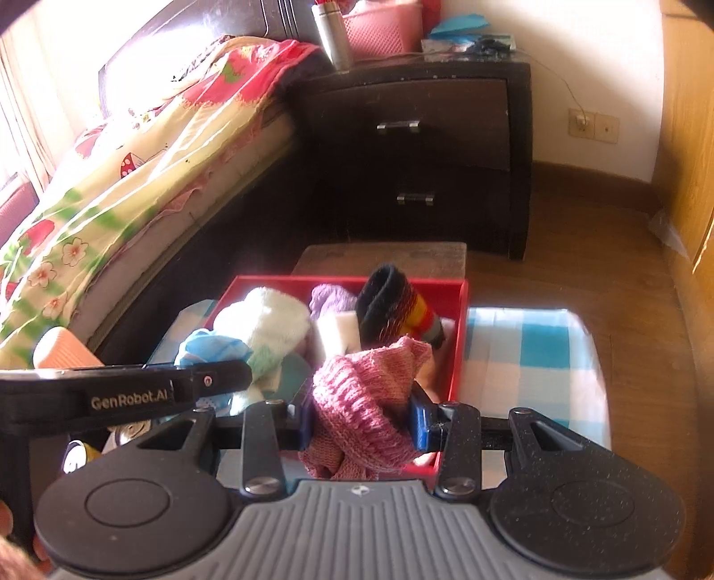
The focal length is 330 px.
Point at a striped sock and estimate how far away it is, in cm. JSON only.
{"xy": [393, 312], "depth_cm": 28.2}
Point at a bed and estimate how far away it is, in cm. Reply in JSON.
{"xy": [134, 179], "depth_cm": 48.6}
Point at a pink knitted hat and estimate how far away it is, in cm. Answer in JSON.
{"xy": [366, 402], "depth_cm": 10.5}
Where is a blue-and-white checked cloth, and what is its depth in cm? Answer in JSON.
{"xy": [531, 353], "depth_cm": 30.8}
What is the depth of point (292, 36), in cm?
70.8
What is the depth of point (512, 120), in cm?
50.0
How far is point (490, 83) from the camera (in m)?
0.459
